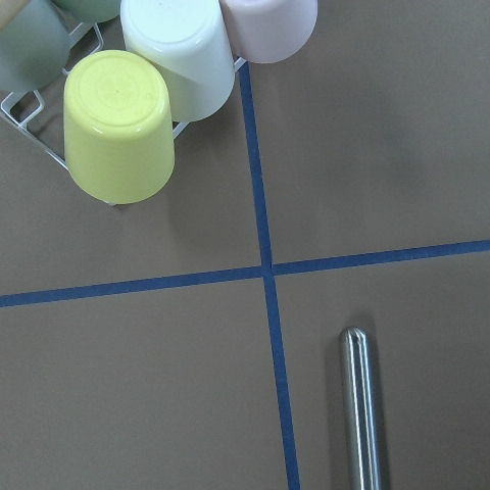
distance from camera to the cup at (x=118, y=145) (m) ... 0.268
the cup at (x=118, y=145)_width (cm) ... 6.1
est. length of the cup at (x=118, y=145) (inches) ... 3.8
